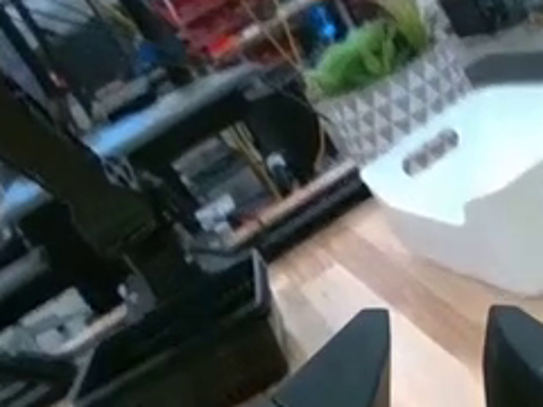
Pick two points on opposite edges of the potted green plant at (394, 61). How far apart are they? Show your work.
Actual span ~ 14.6 cm
Edges: (321, 114), (443, 27)
Span in pixels = sqrt((443 - 321)**2 + (114 - 27)**2) = 150 px
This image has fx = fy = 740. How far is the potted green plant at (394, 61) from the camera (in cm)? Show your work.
Depth = focal length * actual span / span in pixels = 740 * 14.6 / 150 = 72.0 cm
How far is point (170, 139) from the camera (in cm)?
140.6
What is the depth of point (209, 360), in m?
0.535
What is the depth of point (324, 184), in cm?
85.7
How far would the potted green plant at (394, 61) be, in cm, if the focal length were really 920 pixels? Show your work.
Depth = focal length * actual span / span in pixels = 920 * 14.6 / 150 = 89.5 cm
